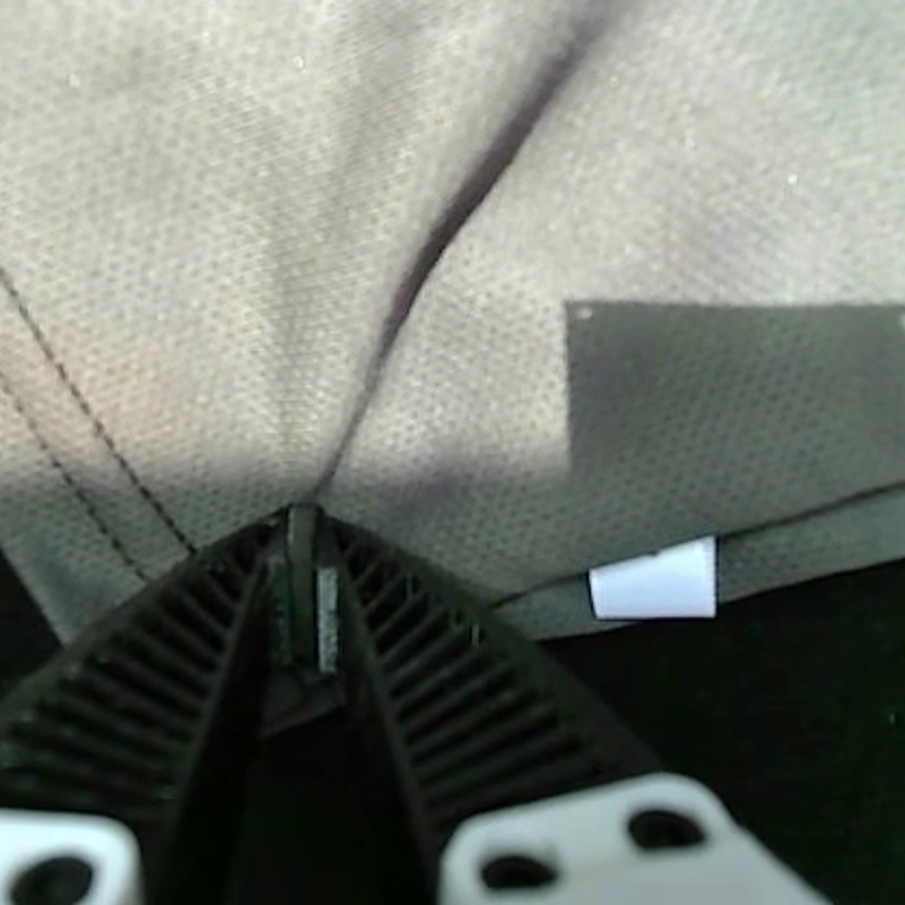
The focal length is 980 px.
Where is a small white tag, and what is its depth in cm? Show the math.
Pixel: (661, 585)
Edges: (589, 582), (715, 576)
Apparent size = √((715 − 589)² + (582 − 576)²) = 126 px
Real size ≈ 1.7 cm
Depth = focal length × real size / apparent size = 980 × 1.7 / 126 = 13.2 cm
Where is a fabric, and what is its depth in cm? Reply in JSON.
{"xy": [224, 195], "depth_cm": 12.8}
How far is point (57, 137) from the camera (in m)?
0.13
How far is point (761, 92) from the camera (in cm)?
12.4
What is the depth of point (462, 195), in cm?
12.8
